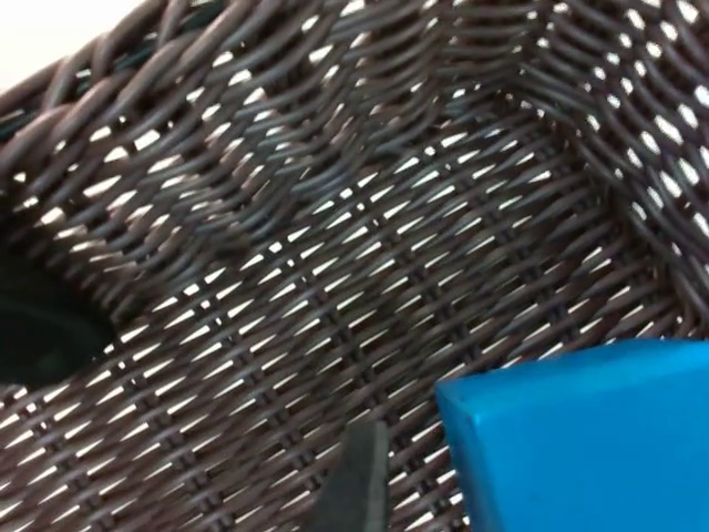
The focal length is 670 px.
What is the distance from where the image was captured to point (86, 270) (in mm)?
166

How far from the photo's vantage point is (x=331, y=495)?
3.46 inches

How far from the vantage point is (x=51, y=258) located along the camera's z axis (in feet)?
0.507

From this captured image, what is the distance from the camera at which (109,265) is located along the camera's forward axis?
17.2 cm

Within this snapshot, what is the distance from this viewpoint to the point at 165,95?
0.142 m

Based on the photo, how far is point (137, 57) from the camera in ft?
0.445

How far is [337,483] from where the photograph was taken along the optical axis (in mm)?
91
